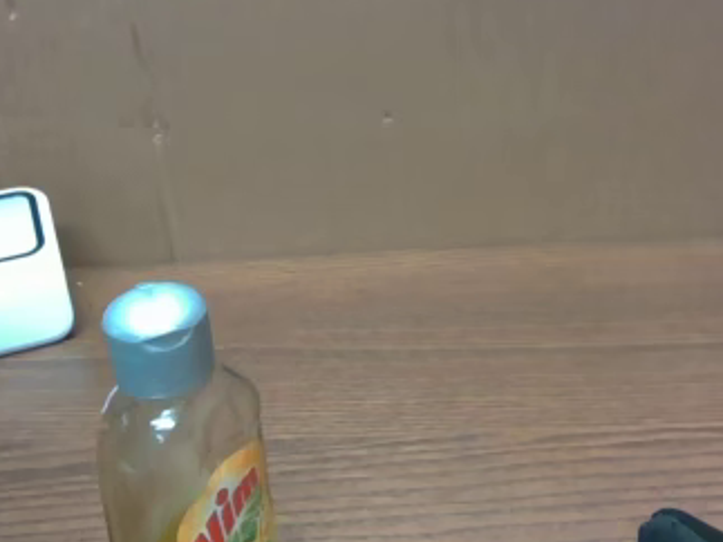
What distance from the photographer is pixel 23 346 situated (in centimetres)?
50.7

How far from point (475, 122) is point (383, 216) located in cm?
10.8

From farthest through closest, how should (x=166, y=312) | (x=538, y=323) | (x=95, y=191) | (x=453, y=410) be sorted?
(x=95, y=191)
(x=538, y=323)
(x=453, y=410)
(x=166, y=312)

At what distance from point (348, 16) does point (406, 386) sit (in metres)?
0.289

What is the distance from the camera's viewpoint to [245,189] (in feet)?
2.039

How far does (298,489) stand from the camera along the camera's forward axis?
37.2 centimetres

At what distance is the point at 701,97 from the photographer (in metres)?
0.588

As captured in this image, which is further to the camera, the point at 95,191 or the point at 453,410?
the point at 95,191

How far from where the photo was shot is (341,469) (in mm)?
386

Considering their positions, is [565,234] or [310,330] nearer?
[310,330]

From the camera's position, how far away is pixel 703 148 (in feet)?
1.988

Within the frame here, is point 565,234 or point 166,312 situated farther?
point 565,234

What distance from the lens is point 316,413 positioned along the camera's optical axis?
43.0 cm

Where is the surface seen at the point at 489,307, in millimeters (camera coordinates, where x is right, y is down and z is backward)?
(91, 27, -542)

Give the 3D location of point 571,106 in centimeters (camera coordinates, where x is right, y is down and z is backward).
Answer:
(16.4, -12.9, -59.1)

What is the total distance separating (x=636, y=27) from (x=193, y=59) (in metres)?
0.340

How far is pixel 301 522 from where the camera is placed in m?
0.351

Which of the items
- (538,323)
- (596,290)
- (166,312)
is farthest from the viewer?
(596,290)

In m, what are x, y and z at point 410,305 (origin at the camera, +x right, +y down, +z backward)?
(0.035, 0.026, -0.547)

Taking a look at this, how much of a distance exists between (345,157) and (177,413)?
0.423 metres

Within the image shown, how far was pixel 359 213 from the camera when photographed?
631 millimetres

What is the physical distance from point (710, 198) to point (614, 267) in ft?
0.360

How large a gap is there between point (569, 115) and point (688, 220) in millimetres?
140
